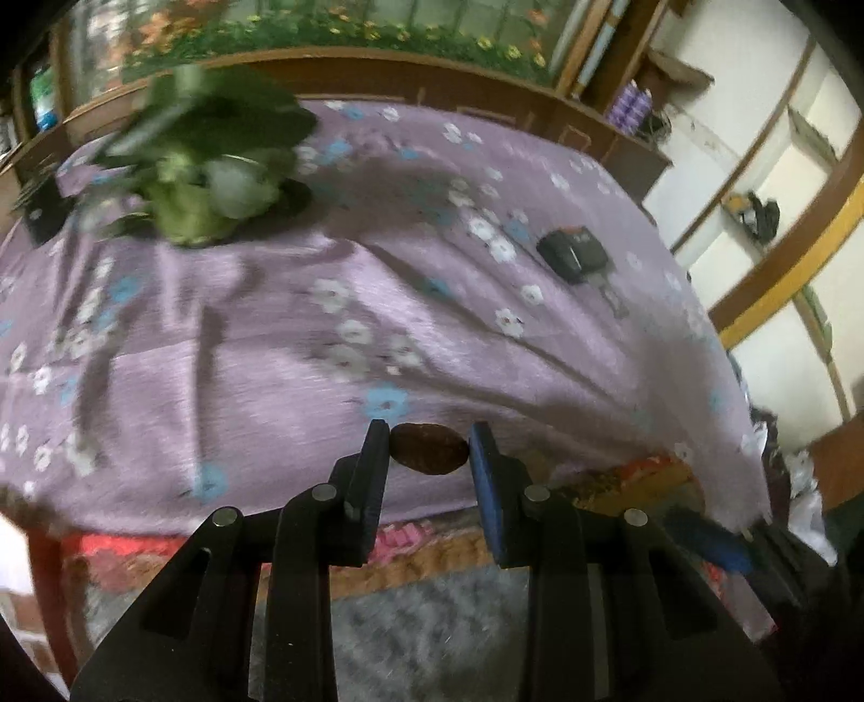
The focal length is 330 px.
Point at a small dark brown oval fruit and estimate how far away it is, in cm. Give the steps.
Location: (433, 449)
Edges: (428, 474), (429, 424)
Size in the image = √((429 - 428)² + (474 - 424)²) = 50 px
Real size ≈ 1.9 cm
Distance from the camera = focal length · real size / size in the image = 330 · 1.9 / 50 = 12.5 cm
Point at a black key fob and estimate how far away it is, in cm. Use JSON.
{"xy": [574, 254], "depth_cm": 22.5}
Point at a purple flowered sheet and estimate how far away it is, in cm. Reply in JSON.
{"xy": [172, 383], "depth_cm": 13.1}
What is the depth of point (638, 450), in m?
0.174
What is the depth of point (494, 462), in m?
0.094
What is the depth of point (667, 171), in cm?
104.1
